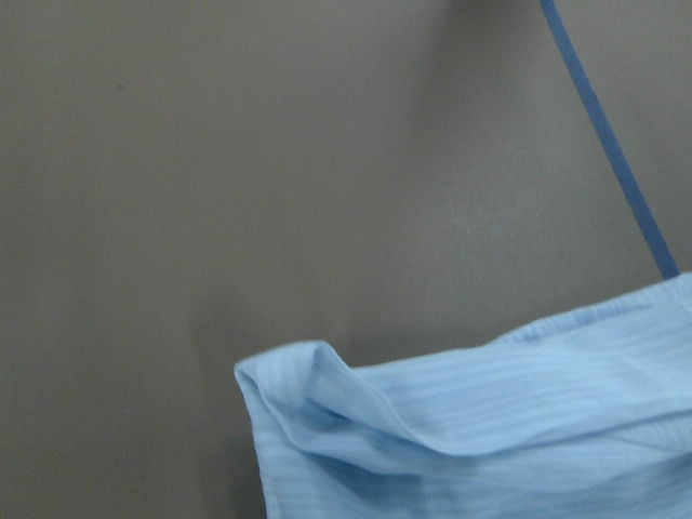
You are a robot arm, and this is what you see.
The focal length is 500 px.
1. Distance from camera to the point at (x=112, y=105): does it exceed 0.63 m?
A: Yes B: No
B
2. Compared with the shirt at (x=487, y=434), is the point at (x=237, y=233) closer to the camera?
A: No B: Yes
A
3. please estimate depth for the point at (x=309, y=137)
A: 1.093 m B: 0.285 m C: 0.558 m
B
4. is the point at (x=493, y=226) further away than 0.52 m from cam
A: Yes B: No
B
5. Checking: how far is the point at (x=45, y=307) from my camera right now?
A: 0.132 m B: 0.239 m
B
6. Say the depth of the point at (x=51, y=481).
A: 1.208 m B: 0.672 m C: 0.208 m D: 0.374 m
C
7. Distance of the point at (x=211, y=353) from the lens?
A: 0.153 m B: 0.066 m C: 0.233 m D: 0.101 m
C
